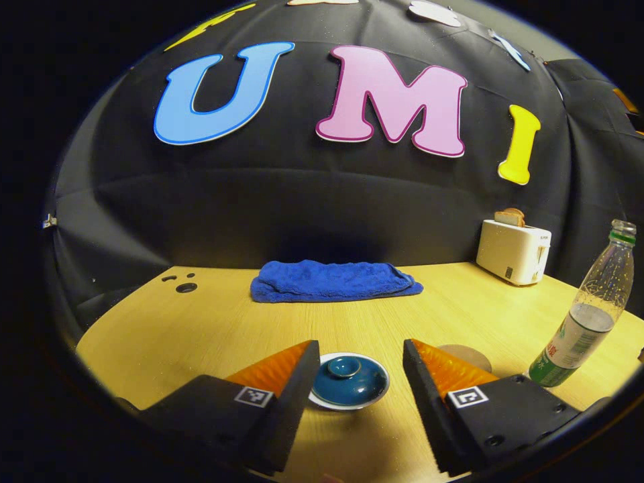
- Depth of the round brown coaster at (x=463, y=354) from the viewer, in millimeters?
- 196 millimeters
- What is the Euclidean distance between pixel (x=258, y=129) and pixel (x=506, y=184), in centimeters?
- 65.8 centimeters
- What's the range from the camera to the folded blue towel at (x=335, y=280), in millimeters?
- 438 millimeters
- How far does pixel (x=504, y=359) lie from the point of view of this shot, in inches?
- 6.4 inches
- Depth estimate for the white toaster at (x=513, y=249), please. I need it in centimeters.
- 36.3 centimeters
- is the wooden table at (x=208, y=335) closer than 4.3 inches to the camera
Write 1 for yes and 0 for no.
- 0
